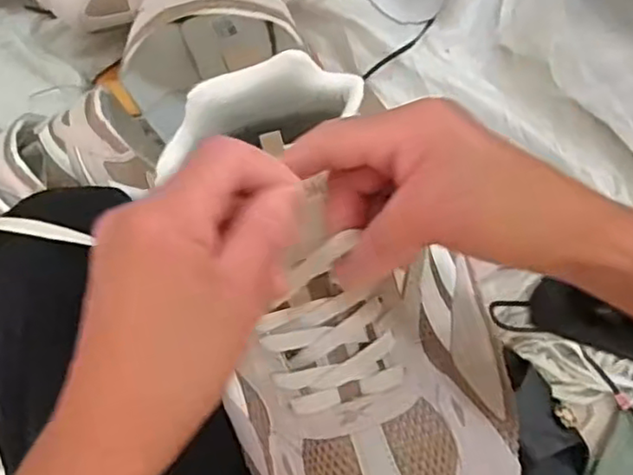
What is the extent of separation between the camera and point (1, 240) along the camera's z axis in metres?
0.315

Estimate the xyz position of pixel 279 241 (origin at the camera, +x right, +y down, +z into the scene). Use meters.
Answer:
(-0.015, 0.001, 0.226)

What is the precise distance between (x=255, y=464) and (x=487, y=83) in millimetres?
562

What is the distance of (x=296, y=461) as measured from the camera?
1.043 feet

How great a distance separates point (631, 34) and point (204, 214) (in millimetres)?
645

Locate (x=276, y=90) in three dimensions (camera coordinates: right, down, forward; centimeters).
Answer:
(-2.3, -7.9, 34.0)

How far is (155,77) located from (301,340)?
17.20 inches

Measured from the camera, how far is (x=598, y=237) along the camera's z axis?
0.246m

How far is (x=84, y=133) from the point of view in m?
0.539

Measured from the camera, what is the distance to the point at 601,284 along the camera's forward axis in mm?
251

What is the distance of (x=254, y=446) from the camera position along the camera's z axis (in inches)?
13.26

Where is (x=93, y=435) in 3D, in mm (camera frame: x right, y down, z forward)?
(-68, 59, 189)

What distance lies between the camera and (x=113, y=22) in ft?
2.110

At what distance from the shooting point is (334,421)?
0.305m

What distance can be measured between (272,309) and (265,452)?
0.079 m

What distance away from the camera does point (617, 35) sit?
0.707m
